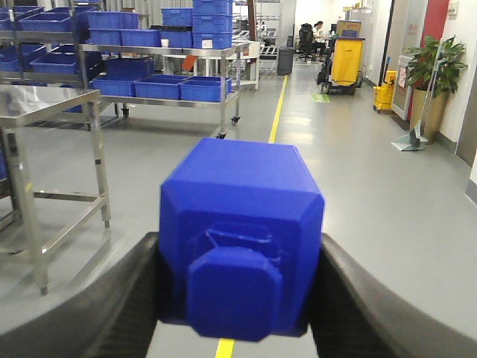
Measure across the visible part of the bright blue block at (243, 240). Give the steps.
Physical size ~ 4.6 cm
Endpoints: (160, 233), (319, 247)
Size in pixels = sqrt((319 - 160)**2 + (247 - 233)**2) = 160 px
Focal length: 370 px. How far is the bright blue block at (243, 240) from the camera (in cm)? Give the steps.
Depth = focal length * physical size / size in pixels = 370 * 4.6 / 160 = 10.6 cm
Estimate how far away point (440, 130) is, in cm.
371.9
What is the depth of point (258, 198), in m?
0.104
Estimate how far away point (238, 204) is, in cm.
10.3
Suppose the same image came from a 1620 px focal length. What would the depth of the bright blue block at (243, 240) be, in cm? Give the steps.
Depth = focal length * physical size / size in pixels = 1620 * 4.6 / 160 = 46.6 cm
